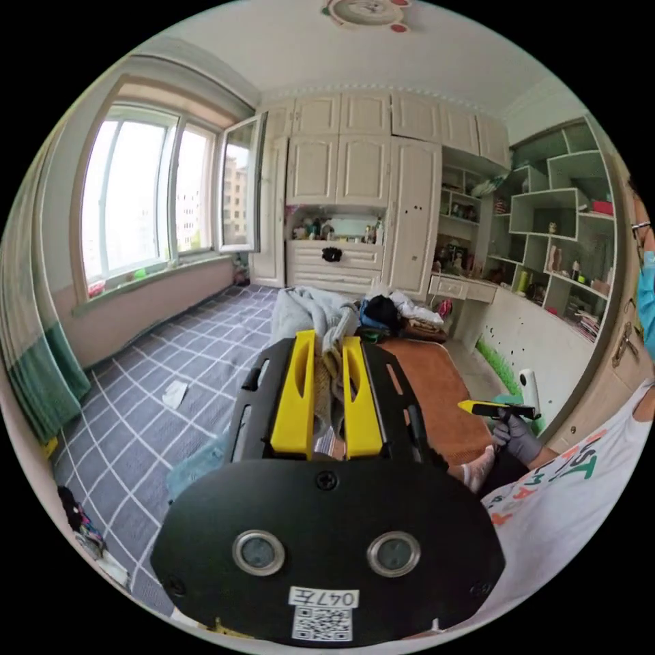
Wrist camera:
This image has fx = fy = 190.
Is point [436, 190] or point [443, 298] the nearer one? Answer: point [436, 190]
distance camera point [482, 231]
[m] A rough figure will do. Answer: 2.9
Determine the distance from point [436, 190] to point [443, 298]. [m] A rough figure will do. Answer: 1.8
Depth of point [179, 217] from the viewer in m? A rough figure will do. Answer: 2.2
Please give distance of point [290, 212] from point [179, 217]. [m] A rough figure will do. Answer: 1.9
